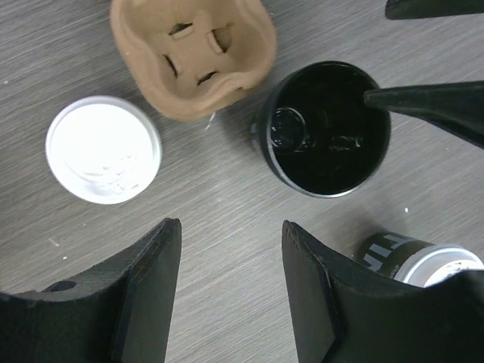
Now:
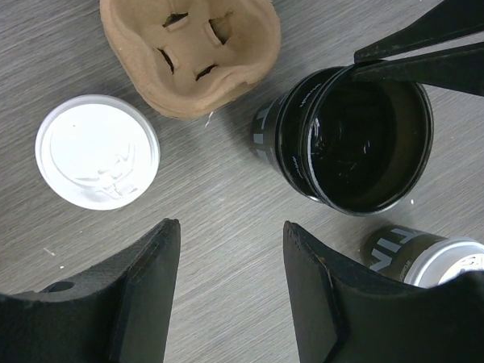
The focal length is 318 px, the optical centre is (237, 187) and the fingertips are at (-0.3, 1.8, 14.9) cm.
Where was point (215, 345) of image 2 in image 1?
[208, 342]
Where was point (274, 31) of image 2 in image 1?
[270, 41]
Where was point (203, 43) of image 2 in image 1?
[205, 51]
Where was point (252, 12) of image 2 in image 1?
[250, 23]
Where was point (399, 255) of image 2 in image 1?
[389, 259]
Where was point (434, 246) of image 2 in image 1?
[421, 251]
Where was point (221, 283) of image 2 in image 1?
[216, 281]
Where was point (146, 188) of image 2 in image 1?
[147, 185]
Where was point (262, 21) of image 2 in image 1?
[259, 32]
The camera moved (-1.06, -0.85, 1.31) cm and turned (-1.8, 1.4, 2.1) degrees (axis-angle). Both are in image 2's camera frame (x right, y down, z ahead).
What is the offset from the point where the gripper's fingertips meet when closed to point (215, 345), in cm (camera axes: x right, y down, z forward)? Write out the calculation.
In image 1: (208, 342)
Lens distortion: small
Corrected for the turn = (208, 342) rotated by (1.8, -1.4, -2.1) degrees = (206, 331)
Shift in y = 331 − 345 = -14 px
Pixels from centre = 331 − 187 = 144 px
Depth = (focal length × move down − pixels from centre × move ahead) / shift = (318 × (-0.85) − 144 × 1.31) / (-14) = (-270.3 − 188.64) / (-14) = -458.94 / (-14) = 32.8 cm
Right of the camera ≈ -2.3 cm
Down from the camera ≈ 16.5 cm
Offset = (right, down, depth) − fingertips = (-2.3, 16.5, 32.8) − (-0.3, 1.8, 14.9) = (-2.0, 14.7, 17.9) cm
Between the fingers? no
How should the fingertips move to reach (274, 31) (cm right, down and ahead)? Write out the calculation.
In image 1: (270, 41)
Lens distortion: small
Corrected for the turn = (270, 41) rotated by (1.8, -1.4, -2.1) degrees = (257, 28)
Shift in x = 257 − 274 = -17 px
Pixels from centre = 257 − 237 = 20 px
Depth = (focal length × move right − pixels from centre × move ahead) / shift = (318 × (-1.06) − 20 × 1.31) / (-17) = (-337.08 − 26.2) / (-17) = -363.28 / (-17) = 21.4 cm
Right of the camera = (x − centre x) × depth / focal length = (274 − 237) × 21.4 / 318 = 2.5 cm
Down from the camera = (y − centre y) × depth / focal length = (31 − 187) × 21.4 / 318 = -10.5 cm
Offset = (right, down, depth) − fingertips = (2.5, -10.5, 21.4) − (-0.3, 1.8, 14.9) = (2.8, -12.3, 6.5) cm
Between the fingers? no
